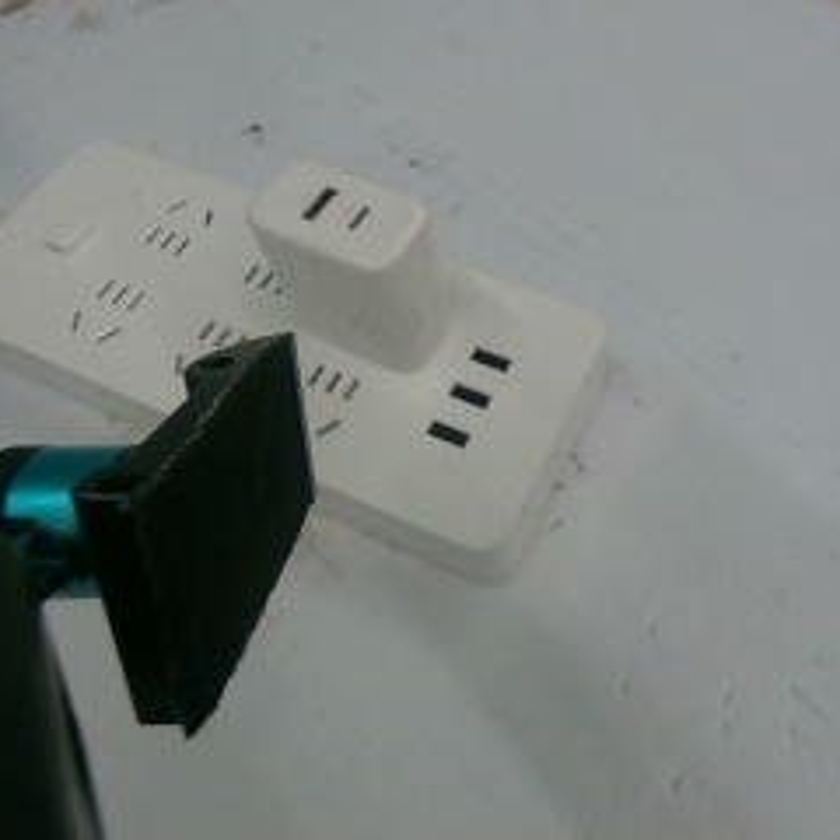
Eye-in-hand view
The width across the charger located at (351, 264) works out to 6 cm.
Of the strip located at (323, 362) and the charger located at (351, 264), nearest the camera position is the charger.
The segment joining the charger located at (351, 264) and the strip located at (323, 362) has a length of 5 cm.
